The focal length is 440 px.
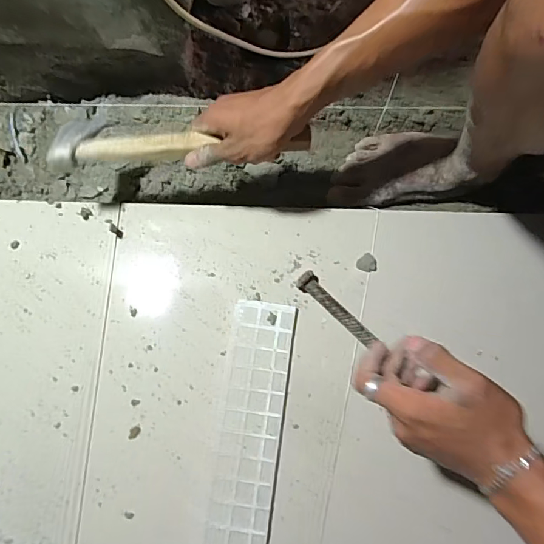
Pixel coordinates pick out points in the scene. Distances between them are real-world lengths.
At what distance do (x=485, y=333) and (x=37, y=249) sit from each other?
572mm

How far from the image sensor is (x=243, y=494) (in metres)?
0.480

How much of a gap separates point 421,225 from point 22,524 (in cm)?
58.1

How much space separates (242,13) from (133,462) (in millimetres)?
683

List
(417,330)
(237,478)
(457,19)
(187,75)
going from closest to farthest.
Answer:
(457,19), (237,478), (417,330), (187,75)

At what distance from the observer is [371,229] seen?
0.561 metres

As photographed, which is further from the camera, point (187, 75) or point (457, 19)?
point (187, 75)

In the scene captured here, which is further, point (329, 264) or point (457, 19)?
point (329, 264)

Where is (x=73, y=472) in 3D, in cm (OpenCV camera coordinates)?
(-22.5, 22.7, 49.4)

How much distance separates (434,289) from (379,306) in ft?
0.235

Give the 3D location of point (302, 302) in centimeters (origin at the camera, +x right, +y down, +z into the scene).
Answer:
(3.7, 3.8, 54.3)

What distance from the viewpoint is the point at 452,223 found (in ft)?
1.829

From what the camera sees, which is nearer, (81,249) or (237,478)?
(237,478)

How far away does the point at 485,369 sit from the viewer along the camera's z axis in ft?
1.706

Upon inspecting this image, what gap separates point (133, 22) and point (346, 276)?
400mm

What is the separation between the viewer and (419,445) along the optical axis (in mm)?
352

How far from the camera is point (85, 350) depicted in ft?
1.737

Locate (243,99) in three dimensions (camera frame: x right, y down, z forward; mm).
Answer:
(-30, -178, 451)

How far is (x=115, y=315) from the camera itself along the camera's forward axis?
21.29 inches

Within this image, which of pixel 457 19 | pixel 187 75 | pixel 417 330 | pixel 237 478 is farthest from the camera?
pixel 187 75

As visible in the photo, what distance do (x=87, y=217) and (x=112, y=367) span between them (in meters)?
0.199

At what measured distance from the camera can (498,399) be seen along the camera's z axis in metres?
0.327

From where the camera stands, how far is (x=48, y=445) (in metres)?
0.503
